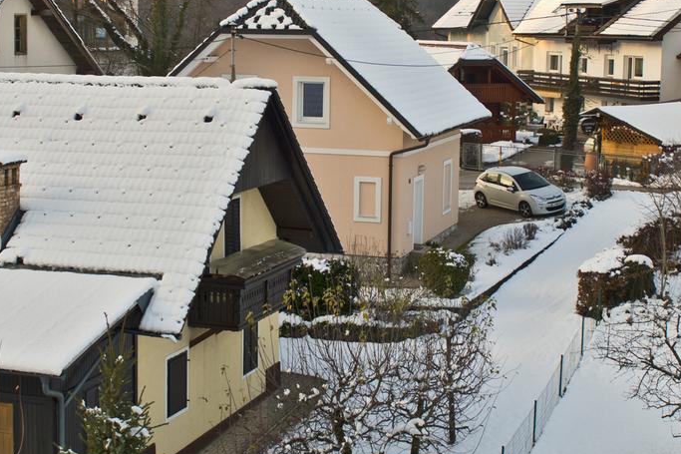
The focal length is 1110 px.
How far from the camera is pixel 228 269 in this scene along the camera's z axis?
17842 mm

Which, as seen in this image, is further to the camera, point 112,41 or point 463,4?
point 463,4

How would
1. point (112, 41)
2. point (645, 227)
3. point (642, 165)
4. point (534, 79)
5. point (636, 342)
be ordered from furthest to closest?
point (534, 79) → point (112, 41) → point (642, 165) → point (645, 227) → point (636, 342)

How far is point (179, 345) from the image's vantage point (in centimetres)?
1798

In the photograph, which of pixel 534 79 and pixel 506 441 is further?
pixel 534 79

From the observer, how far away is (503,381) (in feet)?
74.2

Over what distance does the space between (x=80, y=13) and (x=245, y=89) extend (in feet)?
116

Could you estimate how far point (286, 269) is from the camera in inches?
756

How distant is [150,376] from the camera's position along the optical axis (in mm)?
17169

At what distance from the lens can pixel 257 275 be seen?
58.1 ft

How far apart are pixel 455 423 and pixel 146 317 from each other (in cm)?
612

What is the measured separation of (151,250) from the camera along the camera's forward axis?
16.7 meters

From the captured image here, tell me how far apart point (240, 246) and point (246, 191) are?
3.63ft

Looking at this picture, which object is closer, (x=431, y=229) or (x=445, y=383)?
(x=445, y=383)

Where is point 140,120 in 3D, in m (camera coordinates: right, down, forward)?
(-3.39, -1.81, 18.66)

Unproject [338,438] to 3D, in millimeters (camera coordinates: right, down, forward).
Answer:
(-32, 3006, 15983)

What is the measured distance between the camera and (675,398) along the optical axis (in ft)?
71.6

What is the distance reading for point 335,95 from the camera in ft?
101

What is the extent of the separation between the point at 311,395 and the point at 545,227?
19.9 m

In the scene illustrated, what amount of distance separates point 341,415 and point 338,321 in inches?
206

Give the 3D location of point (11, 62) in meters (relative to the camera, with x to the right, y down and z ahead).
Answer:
(-10.25, -5.12, 34.19)

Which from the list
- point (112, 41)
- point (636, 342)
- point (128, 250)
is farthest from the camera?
point (112, 41)

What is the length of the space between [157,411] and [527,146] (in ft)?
124
